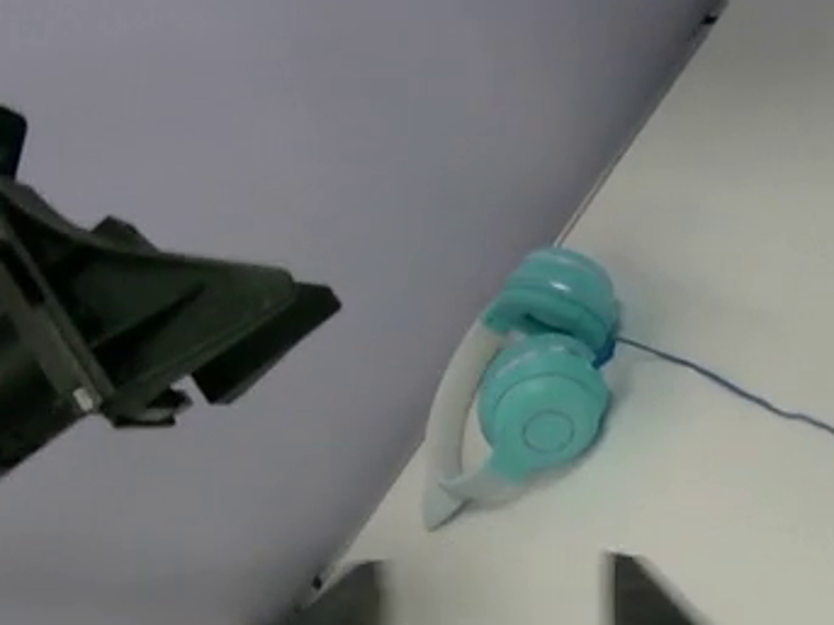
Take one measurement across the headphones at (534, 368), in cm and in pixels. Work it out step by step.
Physical size ≈ 18.9 cm
Edges: (483, 502), (579, 253)
Size in pixels = √((579 - 483)² + (502 - 253)²) = 267 px
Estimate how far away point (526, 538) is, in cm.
63.8
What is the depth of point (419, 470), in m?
0.777
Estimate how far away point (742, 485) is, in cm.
53.0
